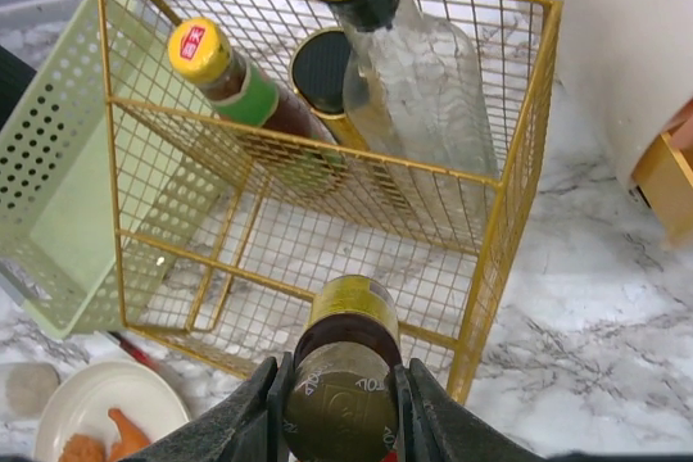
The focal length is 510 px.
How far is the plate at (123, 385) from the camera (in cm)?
53.6
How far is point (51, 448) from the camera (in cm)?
52.3
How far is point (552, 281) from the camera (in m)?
0.414
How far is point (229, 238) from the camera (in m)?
0.510
